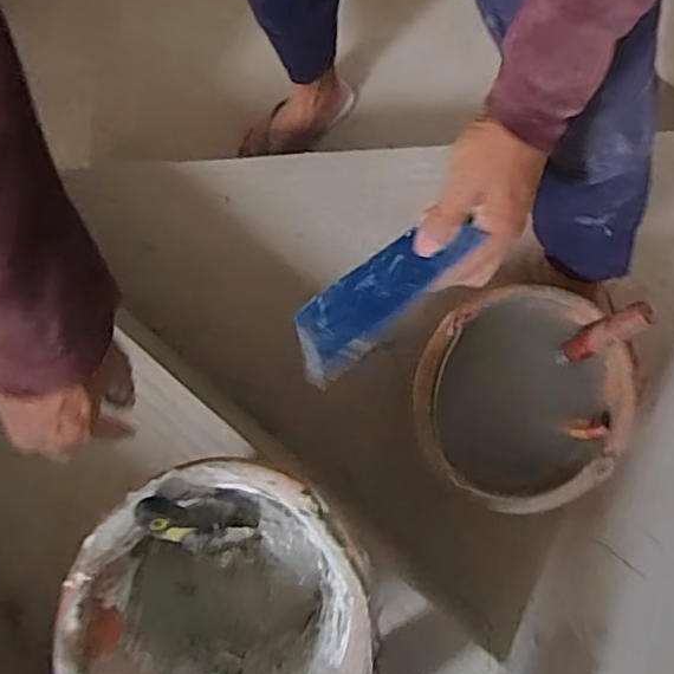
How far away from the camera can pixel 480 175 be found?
434 millimetres

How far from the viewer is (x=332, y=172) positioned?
101.9 cm

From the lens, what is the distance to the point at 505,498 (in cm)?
75.5

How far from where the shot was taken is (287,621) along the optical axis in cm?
73.5

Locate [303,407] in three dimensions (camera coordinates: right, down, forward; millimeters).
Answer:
(-41, 91, 994)

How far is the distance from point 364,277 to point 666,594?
0.342 meters

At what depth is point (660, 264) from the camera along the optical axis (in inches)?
38.05

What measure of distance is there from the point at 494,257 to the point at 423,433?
14.28 inches

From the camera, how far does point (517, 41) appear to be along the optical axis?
0.409 m

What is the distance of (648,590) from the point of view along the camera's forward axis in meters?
0.577

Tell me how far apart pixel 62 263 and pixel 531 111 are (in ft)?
0.952

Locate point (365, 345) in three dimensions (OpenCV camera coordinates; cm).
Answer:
(2.1, 0.3, 46.1)

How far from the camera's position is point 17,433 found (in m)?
0.479

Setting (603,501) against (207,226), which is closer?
(603,501)

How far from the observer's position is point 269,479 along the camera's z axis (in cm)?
61.5

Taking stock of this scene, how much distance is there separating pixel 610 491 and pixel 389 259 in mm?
433

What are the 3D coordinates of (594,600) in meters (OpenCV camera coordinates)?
(0.238, 0.236, 0.650)

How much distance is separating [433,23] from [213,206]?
1.730 ft

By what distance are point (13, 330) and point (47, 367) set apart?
3.2cm
